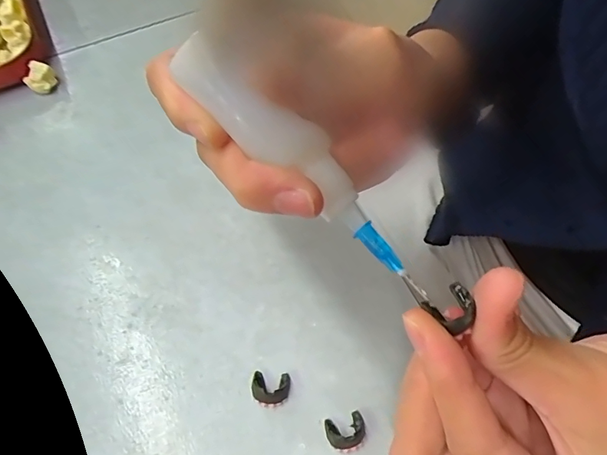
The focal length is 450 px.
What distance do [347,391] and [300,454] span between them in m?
0.032

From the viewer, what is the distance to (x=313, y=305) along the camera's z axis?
0.211 m

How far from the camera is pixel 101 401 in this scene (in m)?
0.193

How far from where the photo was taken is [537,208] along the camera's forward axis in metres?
0.257

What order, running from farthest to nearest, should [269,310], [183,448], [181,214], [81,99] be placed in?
[81,99]
[181,214]
[269,310]
[183,448]

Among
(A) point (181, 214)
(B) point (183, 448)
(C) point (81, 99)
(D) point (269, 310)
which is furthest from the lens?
(C) point (81, 99)

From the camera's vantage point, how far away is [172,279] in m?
0.218

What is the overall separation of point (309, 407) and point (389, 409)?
3.4 centimetres

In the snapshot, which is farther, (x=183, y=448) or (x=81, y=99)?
(x=81, y=99)

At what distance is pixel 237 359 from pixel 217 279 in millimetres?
40

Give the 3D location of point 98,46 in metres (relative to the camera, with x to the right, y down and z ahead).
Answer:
(-0.128, -0.113, 0.284)

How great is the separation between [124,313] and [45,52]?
17.5 cm

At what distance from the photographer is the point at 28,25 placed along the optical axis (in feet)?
0.896

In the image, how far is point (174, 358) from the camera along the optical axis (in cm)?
20.2

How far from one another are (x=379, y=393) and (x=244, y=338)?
6.4 centimetres

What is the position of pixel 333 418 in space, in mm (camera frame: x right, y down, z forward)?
(13, 81, 192)

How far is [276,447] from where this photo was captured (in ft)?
0.613

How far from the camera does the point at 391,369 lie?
0.199 metres

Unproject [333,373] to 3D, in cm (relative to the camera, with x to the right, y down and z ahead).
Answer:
(1.3, 6.4, 20.0)

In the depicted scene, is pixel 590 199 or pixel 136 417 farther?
pixel 590 199

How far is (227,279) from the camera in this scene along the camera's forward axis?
219 millimetres

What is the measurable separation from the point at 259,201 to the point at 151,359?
0.110m

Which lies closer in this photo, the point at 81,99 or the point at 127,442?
the point at 127,442
